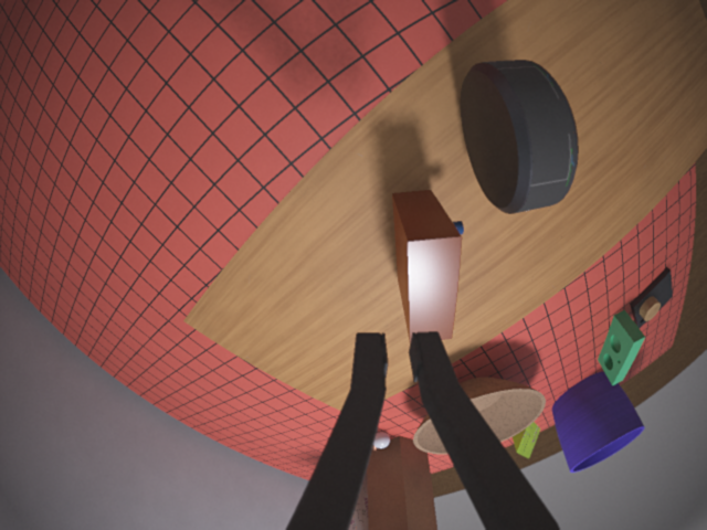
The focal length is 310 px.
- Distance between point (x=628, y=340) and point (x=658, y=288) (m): 0.087 metres
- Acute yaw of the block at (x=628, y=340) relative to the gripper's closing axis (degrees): 71°
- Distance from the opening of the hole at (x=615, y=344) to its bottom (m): 0.005 metres
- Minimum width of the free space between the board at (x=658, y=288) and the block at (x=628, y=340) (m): 0.010 metres
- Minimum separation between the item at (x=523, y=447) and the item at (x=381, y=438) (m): 0.224 metres
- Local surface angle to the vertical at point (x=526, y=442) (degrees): 39°
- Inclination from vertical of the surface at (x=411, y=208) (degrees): 0°
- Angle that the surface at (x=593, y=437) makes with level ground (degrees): 89°
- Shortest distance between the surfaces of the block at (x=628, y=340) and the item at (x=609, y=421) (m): 0.038 metres
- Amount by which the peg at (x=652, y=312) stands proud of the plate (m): 0.013 metres
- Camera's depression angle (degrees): 56°
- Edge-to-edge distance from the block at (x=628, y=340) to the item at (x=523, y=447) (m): 0.159 metres
